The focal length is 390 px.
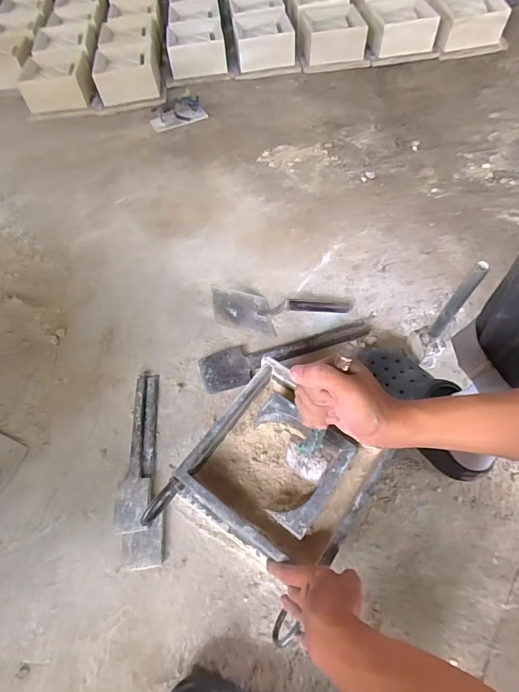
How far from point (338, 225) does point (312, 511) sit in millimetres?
697

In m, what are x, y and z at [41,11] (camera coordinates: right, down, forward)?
(-0.849, -1.303, 1.522)

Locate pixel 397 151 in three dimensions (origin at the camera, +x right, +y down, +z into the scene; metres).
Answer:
(0.410, -0.578, 1.160)

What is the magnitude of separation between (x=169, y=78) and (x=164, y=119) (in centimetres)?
26.7

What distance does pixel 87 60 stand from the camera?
4.390 feet

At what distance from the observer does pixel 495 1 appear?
56.03 inches

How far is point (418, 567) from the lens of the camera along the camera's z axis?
58.0cm

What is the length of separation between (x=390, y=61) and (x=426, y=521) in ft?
5.098

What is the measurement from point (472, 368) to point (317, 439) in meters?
0.266

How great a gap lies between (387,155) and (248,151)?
1.340 ft

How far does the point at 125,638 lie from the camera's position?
1.801 ft

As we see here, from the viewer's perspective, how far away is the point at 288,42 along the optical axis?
1291mm

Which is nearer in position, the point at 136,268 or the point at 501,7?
the point at 136,268

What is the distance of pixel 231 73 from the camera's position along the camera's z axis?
1384 mm

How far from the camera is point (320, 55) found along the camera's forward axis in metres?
1.348

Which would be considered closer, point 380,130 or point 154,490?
point 154,490

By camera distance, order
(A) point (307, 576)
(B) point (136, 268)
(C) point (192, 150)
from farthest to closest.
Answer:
1. (C) point (192, 150)
2. (B) point (136, 268)
3. (A) point (307, 576)

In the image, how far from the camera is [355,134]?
119.2 cm

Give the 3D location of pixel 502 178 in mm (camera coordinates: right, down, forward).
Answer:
(671, -460, 1078)

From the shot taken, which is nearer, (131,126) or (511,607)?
(511,607)

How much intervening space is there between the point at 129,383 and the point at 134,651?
42.5 centimetres

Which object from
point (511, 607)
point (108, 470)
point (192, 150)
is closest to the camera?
point (511, 607)

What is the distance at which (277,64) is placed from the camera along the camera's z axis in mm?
1361
